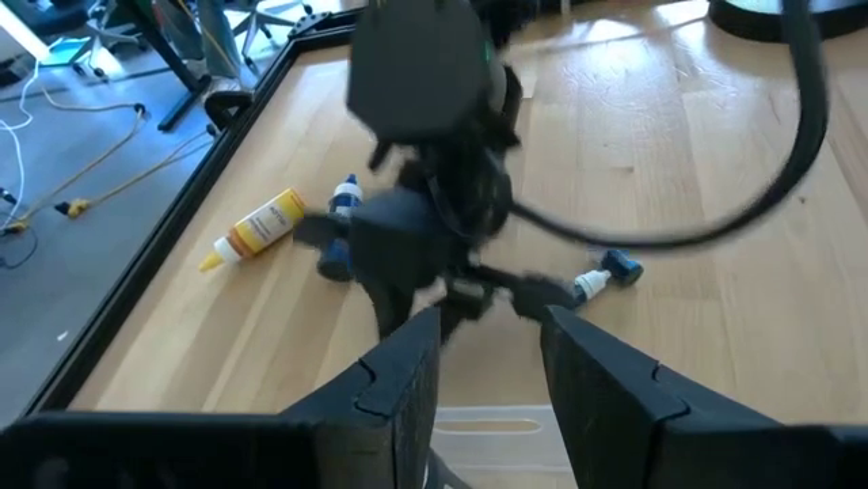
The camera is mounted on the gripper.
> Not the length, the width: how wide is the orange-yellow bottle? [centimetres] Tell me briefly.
Looks like 3.4 centimeters.
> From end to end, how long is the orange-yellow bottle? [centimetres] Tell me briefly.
Roughly 12.1 centimeters at its longest.
